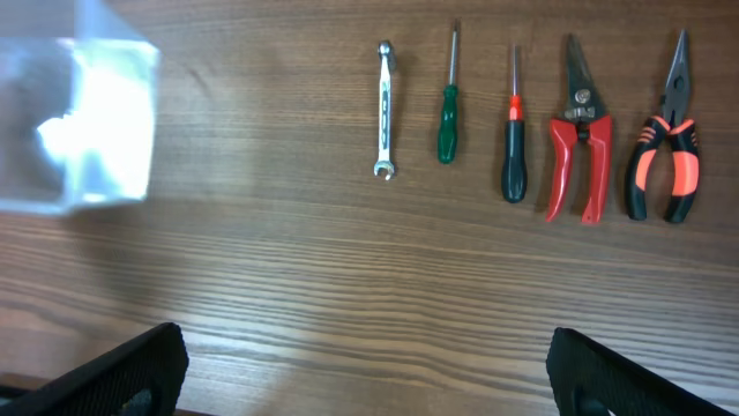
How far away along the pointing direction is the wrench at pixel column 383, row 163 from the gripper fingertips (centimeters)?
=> 28.9 centimeters.
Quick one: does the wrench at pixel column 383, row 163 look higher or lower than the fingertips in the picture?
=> Higher.
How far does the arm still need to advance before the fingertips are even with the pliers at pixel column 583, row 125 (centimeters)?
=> 26.8 centimeters.
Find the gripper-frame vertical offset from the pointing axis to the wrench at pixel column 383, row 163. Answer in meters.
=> 0.046 meters down.
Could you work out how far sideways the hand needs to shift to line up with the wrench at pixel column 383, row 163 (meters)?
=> 0.016 meters to the right.
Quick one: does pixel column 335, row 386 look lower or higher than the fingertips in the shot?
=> Lower.
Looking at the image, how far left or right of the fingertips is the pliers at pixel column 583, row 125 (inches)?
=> 7.7 inches to the right.
